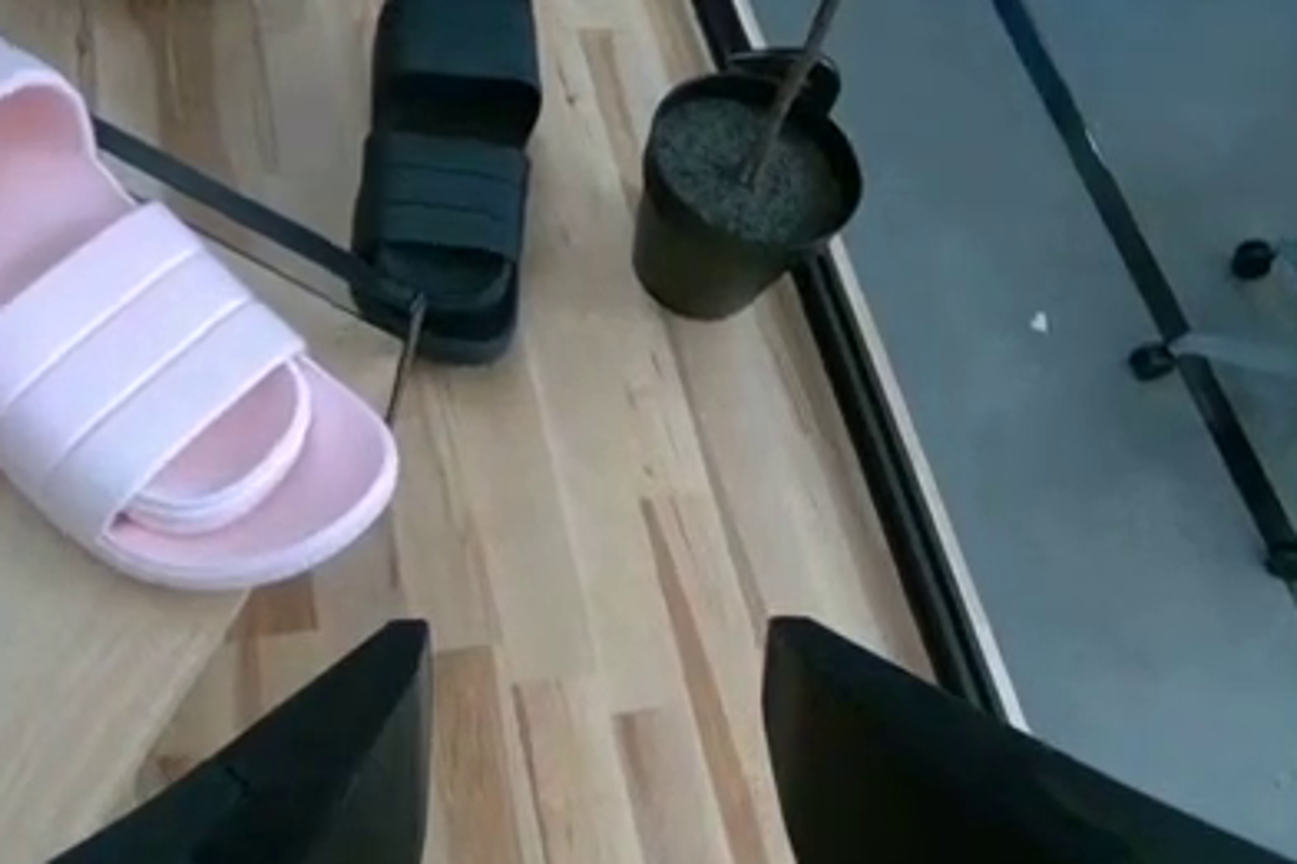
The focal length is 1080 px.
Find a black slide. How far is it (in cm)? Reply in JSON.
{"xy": [458, 61], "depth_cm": 57.9}
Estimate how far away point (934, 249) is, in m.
1.99
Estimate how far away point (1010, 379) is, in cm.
188.8
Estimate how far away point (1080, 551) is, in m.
1.75
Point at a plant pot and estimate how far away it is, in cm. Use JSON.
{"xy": [706, 263], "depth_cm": 58.9}
